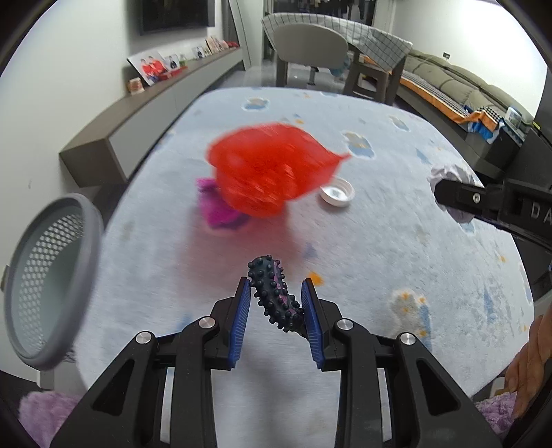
depth reading for the white bottle cap at column 337, row 192 (inches): 9
the blanket at column 380, row 248 z distance from camera (inches): 8
the surface at column 273, row 390 vs the surface at column 249, row 228 closest: surface at column 273, row 390
the surface at column 154, row 171 depth value (inches): 10
the surface at column 240, row 119 depth (from camera) (inches): 13
viewer distance to the surface at column 245, row 366 (inches): 5
the surface at column 112, row 322 depth value (inches): 5
